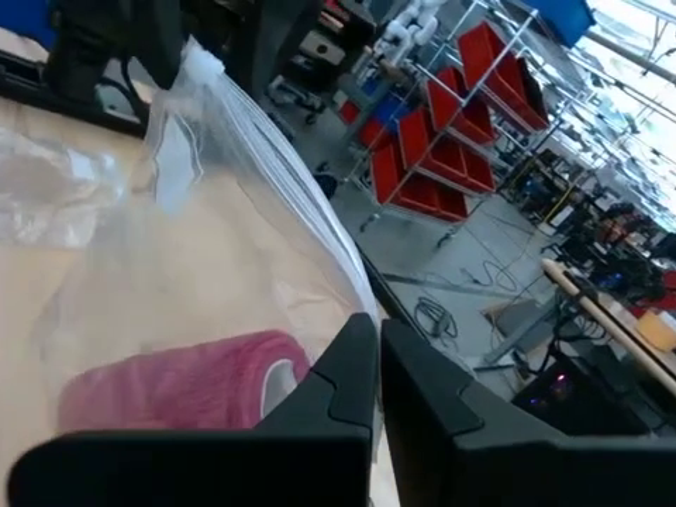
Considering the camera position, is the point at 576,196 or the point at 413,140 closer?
the point at 413,140

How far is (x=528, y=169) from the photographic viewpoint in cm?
449.2

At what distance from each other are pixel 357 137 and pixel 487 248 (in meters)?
2.084

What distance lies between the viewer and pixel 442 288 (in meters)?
3.386

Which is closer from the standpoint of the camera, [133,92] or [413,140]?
[133,92]

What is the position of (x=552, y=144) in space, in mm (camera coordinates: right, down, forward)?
(2057, -1047, 4380)

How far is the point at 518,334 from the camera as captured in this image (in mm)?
2836

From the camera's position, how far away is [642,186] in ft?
13.090

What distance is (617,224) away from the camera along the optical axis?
406.5 centimetres

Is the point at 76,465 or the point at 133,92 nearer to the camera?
the point at 76,465

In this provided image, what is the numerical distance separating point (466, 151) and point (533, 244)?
67.09 inches

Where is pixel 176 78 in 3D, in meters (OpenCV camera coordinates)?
(-0.060, -0.065, 0.169)

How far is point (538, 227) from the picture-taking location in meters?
4.477

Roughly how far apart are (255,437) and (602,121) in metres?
4.897

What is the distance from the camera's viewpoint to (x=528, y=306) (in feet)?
10.959

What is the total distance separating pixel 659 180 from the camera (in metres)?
3.912

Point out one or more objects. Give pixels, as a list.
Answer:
- roll [185, 387]

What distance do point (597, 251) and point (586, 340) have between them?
1.770 feet
